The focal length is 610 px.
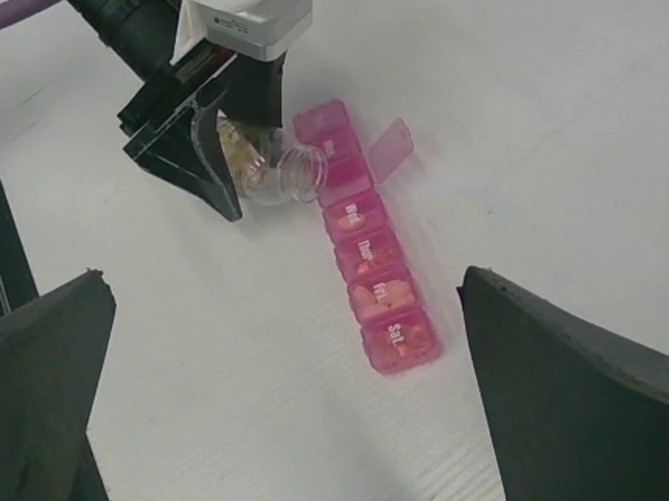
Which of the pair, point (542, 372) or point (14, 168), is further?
point (14, 168)

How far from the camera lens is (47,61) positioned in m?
0.60

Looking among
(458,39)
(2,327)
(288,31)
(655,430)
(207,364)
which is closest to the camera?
(655,430)

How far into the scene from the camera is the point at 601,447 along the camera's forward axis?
89mm

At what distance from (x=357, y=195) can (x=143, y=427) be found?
202mm

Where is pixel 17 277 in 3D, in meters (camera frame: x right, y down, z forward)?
(-0.261, 0.023, 0.484)

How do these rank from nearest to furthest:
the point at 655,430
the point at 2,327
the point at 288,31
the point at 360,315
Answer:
1. the point at 655,430
2. the point at 2,327
3. the point at 288,31
4. the point at 360,315

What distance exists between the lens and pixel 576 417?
0.315 feet

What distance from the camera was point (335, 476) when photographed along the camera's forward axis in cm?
34.4

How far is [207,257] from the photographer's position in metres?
0.43

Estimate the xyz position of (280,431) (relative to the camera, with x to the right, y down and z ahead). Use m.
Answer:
(-0.032, 0.106, 0.364)

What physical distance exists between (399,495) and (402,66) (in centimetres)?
29.9

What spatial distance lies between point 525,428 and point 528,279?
25.8cm

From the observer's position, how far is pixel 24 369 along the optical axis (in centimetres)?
9.8

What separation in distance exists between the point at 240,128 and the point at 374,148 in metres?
0.09

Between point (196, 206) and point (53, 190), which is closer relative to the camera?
point (196, 206)

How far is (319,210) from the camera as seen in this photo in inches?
16.70

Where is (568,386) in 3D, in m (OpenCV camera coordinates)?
(0.036, 0.021, 0.098)

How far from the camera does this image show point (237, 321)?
404 millimetres

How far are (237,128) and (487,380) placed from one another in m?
0.29

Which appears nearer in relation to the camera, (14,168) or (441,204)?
(441,204)

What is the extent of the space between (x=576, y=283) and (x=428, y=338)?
0.09m

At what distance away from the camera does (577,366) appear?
95mm
